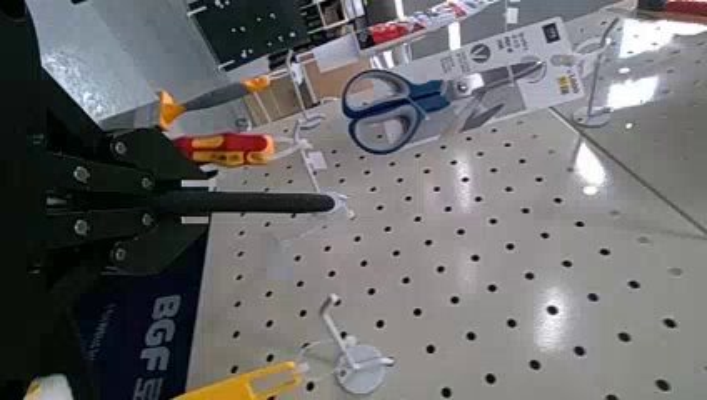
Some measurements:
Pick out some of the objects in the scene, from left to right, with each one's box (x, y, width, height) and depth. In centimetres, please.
1. dark blue box: [77, 235, 130, 165], 39.2 cm
2. orange and gray tool: [98, 75, 172, 55], 44.3 cm
3. orange and gray tool: [173, 132, 102, 35], 30.4 cm
4. black pegboard panel: [188, 0, 119, 70], 428.8 cm
5. white pegboard hook: [285, 48, 40, 82], 49.2 cm
6. white pegboard hook: [320, 293, 75, 102], 24.5 cm
7. blue-handled scissors: [342, 62, 202, 93], 29.8 cm
8. red and white package: [357, 0, 142, 55], 42.4 cm
9. white pegboard hook: [572, 17, 48, 110], 36.1 cm

